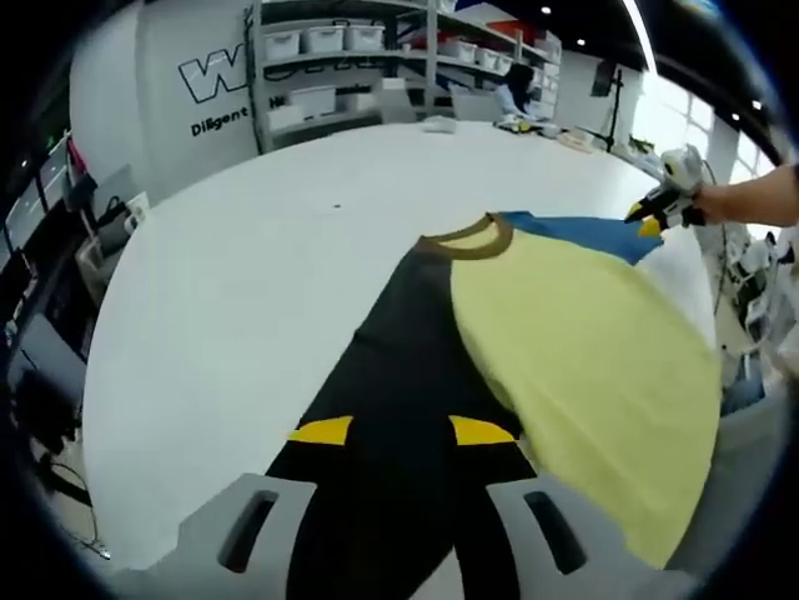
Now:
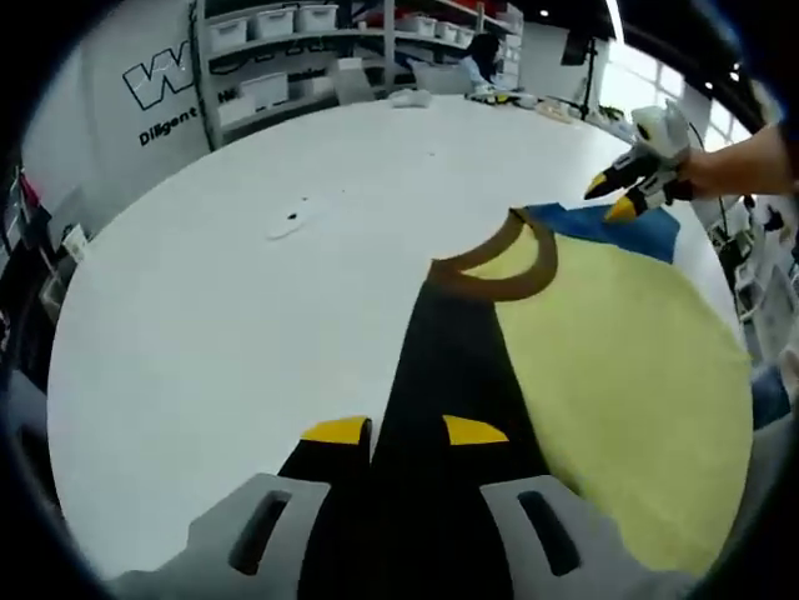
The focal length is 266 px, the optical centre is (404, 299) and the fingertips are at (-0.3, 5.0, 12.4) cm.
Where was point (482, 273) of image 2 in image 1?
[453, 244]
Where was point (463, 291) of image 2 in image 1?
[434, 252]
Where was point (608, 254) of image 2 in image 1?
[564, 247]
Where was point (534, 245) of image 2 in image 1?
[496, 233]
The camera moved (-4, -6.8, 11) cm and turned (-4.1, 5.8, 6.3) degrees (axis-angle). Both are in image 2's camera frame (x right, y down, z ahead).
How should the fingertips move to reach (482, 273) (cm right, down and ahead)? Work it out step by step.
Match in image 1: (453, 244)
Lens distortion: small
Without the rotation = (453, 244) rotated by (4.1, -5.8, -6.3) degrees = (419, 221)
Shift in x = 419 - 482 = -63 px
Pixels from centre = 419 - 404 = 15 px
Depth = (focal length * move right - pixels from centre * move ahead) / shift = (266 * (-4) - 15 * 11) / (-63) = (-1064 - 165) / (-63) = -1229 / (-63) = 19.5 cm
Right of the camera ≈ 5.8 cm
Down from the camera ≈ -2.0 cm
Offset = (right, down, depth) - fingertips = (5.8, -2.0, 19.5) - (-0.3, 5.0, 12.4) = (6.1, -7.0, 7.1) cm
Between the fingers? no
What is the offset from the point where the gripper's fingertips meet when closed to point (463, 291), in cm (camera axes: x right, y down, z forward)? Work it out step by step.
Match in image 1: (434, 252)
Lens distortion: small
Without the rotation = (434, 252) rotated by (4.1, -5.8, -6.3) degrees = (401, 231)
Shift in x = 401 - 463 = -62 px
Pixels from centre = 401 - 404 = -3 px
Depth = (focal length * move right - pixels from centre * move ahead) / shift = (266 * (-4) - (-3) * 11) / (-62) = (-1064 - (-33)) / (-62) = -1031 / (-62) = 16.6 cm
Right of the camera = (x - centre x) * depth / focal length = (463 - 404) * 16.6 / 266 = 3.7 cm
Down from the camera = (y - centre y) * depth / focal length = (291 - 299) * 16.6 / 266 = -0.5 cm
Offset = (right, down, depth) - fingertips = (3.7, -0.5, 16.6) - (-0.3, 5.0, 12.4) = (4.0, -5.5, 4.2) cm
Between the fingers? no
